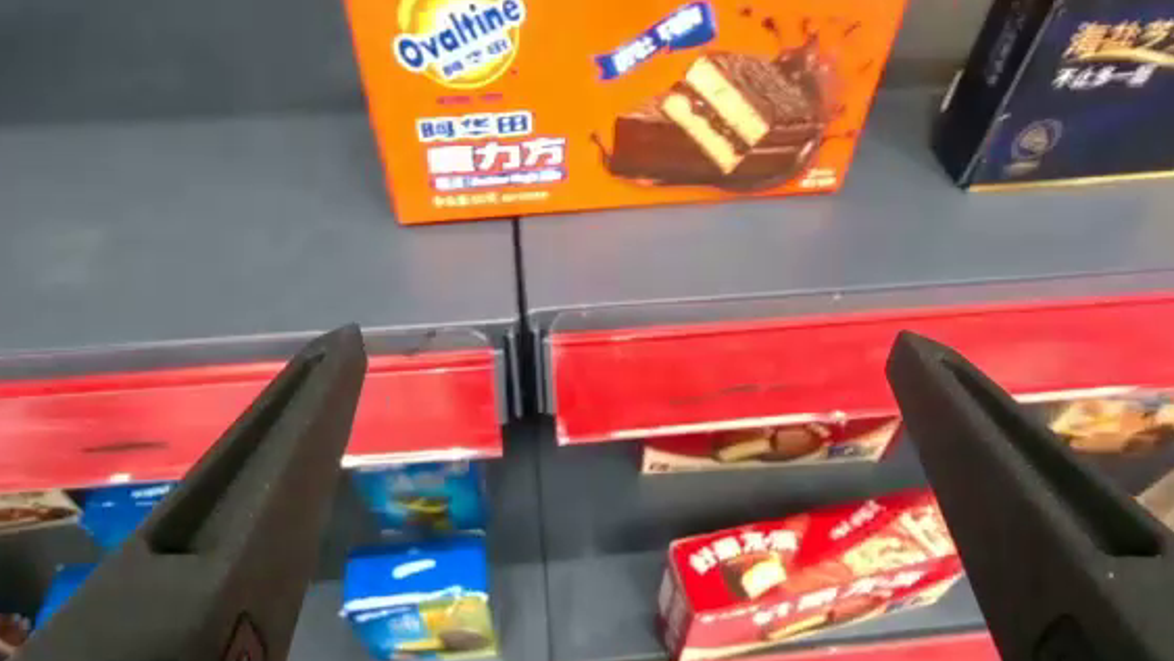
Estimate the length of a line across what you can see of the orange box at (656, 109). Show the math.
Physical size ~ 17.8 cm
Opposite edges: (370, 109), (868, 109)
Size in the image = 868 - 370 = 498 px
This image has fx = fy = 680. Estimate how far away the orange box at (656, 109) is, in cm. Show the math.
Distance from the camera = focal length * physical size / size in the image = 680 * 17.8 / 498 = 24.3 cm
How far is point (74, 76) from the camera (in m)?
0.326
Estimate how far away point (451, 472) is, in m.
0.538
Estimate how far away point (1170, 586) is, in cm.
7.2
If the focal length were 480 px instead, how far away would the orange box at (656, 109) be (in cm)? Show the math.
Distance from the camera = focal length * physical size / size in the image = 480 * 17.8 / 498 = 17.2 cm
